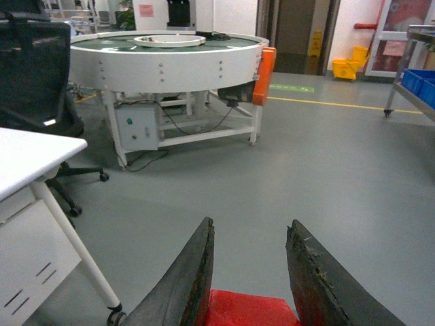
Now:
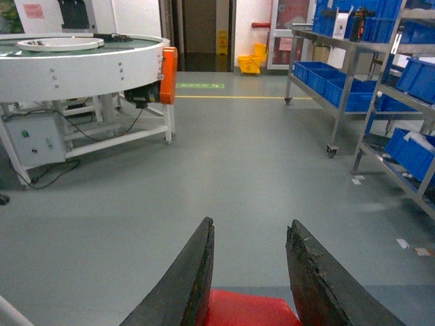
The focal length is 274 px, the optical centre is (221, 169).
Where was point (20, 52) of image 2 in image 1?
[135, 47]
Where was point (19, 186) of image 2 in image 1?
[117, 167]
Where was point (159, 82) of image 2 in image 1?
[254, 82]
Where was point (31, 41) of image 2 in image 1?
[144, 38]
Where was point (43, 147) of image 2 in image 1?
[142, 135]
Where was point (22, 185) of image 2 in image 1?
[120, 166]
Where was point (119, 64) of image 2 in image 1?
[220, 63]
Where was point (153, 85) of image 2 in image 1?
[248, 85]
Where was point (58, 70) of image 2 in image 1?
[165, 65]
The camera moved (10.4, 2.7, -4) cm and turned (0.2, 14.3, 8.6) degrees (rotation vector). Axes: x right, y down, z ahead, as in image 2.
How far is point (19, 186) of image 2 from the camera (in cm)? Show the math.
In image 1: (117, 167)
Lens distortion: small
Without the rotation = (117, 167) rotated by (-0.2, -14.3, -8.6) degrees = (30, 191)
Parallax in x = 30 - 19 = 11 px
Pixels from centre = 30 - 221 = -191 px
Depth = (focal length · move right - pixels from centre · move ahead) / parallax = (274 · 10.4 - (-191) · (-4)) / 11 = (2849.6 - 764) / 11 = 2085.6 / 11 = 189.6 cm
